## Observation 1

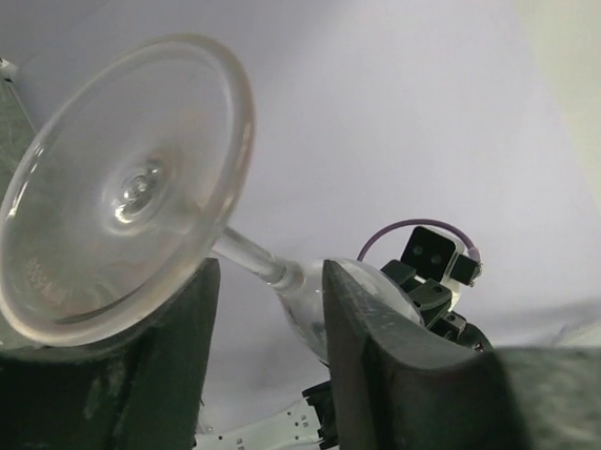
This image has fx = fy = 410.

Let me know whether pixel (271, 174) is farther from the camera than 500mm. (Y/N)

Y

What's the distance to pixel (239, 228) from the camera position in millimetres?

790mm

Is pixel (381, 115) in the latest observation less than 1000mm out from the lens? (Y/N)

Y

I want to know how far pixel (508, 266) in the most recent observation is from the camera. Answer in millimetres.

735mm

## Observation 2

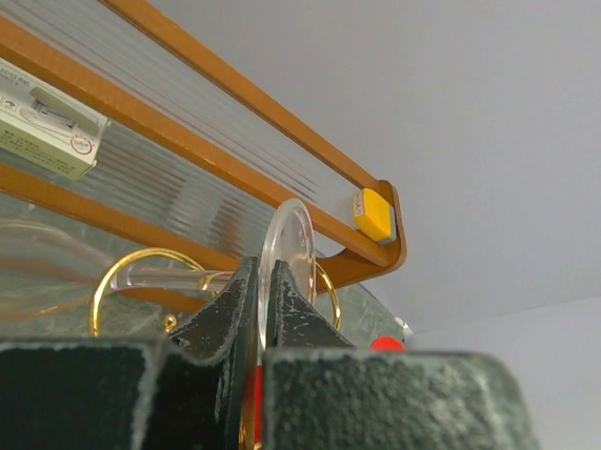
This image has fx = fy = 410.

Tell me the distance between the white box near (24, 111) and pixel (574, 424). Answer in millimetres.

945mm

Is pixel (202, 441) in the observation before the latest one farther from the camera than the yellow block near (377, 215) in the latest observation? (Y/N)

Y

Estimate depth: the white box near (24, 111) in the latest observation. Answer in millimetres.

290mm

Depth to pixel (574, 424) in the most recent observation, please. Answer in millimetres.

756mm

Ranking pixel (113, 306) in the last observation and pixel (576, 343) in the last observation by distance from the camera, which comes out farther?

pixel (576, 343) in the last observation

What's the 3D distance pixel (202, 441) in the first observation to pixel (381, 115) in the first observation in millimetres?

581mm

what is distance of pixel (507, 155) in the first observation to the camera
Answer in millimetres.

708mm

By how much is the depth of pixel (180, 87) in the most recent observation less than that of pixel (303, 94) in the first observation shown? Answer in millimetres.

452mm

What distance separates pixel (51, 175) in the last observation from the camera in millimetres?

332mm

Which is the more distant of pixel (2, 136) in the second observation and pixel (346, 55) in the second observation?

pixel (346, 55) in the second observation

